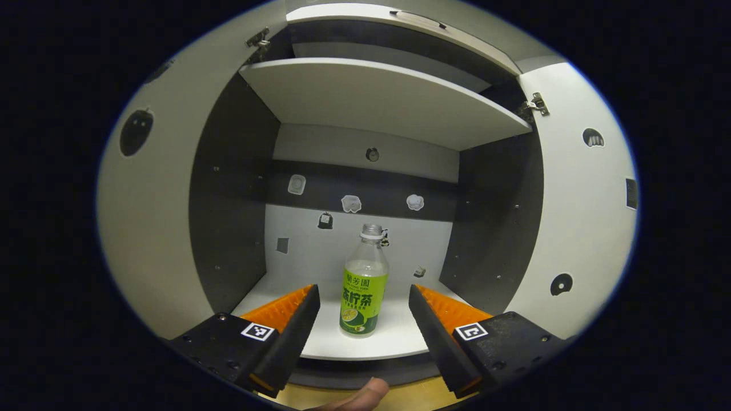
distance camera to the spot at pixel (212, 188) - 17.4 cm
the spot at pixel (240, 246) distance from lens - 27.2 cm
the spot at pixel (307, 291)-the spot at pixel (300, 274) closer to camera - the spot at pixel (307, 291)
the spot at pixel (329, 134) camera distance - 41.1 cm
